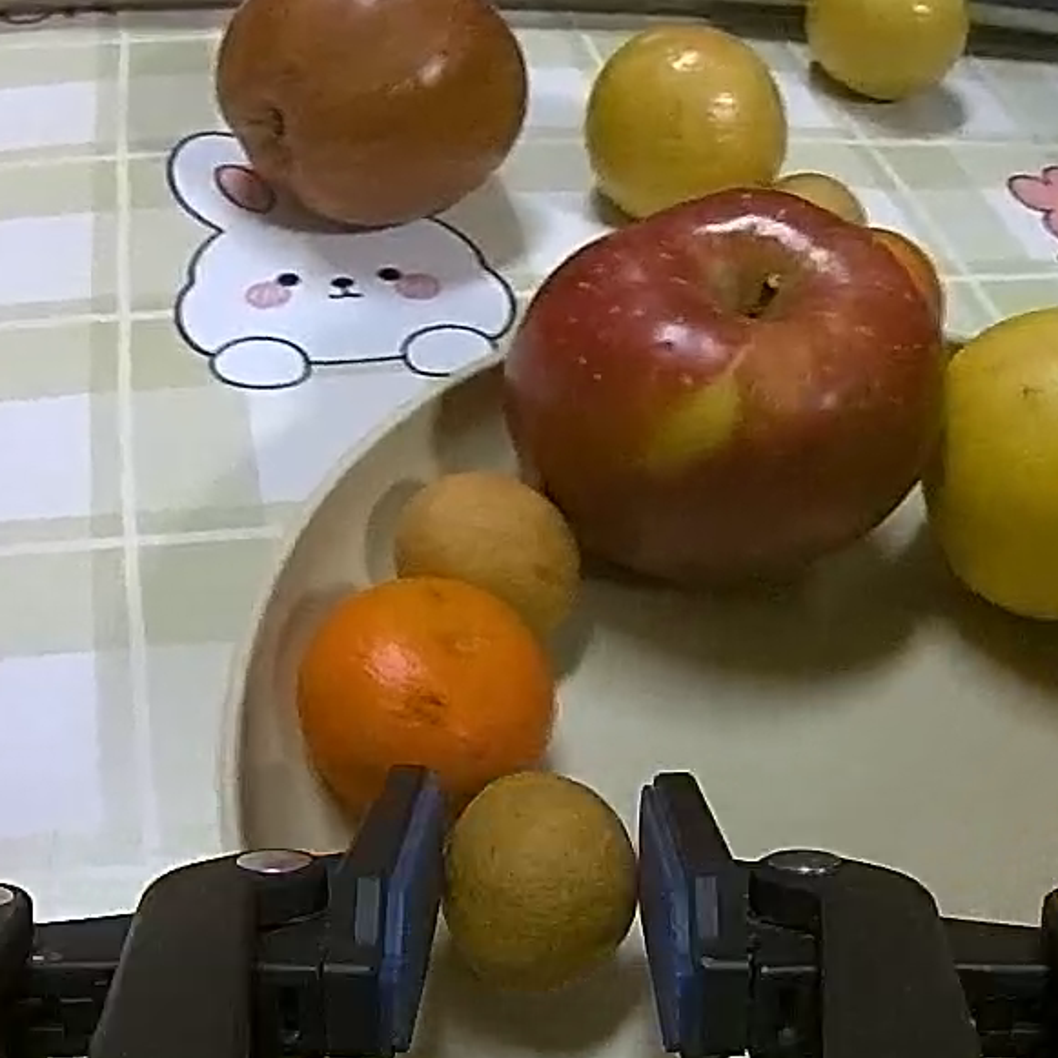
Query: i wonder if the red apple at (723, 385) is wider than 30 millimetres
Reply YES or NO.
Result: YES
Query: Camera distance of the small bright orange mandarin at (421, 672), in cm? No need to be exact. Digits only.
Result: 18
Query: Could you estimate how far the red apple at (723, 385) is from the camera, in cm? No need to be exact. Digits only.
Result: 19
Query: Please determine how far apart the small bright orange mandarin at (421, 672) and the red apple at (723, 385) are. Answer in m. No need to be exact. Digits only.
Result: 0.06
